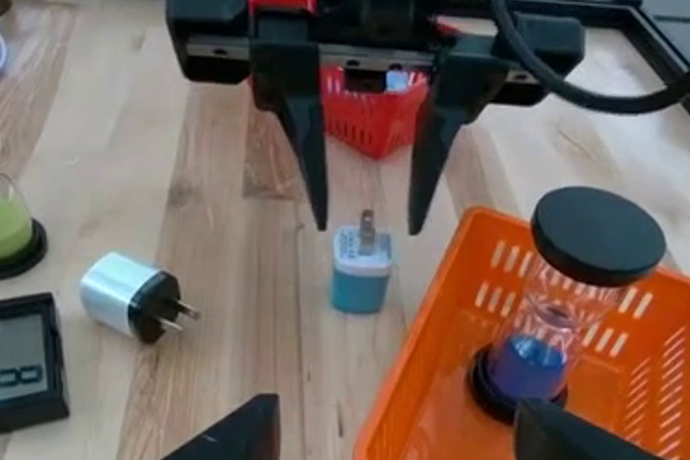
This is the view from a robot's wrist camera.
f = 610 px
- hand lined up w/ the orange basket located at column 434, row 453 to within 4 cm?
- No
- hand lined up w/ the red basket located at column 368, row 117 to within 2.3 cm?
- No
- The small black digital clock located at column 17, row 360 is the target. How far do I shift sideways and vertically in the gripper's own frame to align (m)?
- Left by 0.150 m; down by 0.052 m
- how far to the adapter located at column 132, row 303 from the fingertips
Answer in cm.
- 18.9 cm
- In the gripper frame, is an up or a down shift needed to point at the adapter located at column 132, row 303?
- Down
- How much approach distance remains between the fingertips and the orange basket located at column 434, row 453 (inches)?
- 5.1 in
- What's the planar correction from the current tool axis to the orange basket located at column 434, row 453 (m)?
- Right by 0.029 m; down by 0.090 m
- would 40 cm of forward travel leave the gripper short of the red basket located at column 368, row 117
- No
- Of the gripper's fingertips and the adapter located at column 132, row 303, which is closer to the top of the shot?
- The adapter located at column 132, row 303
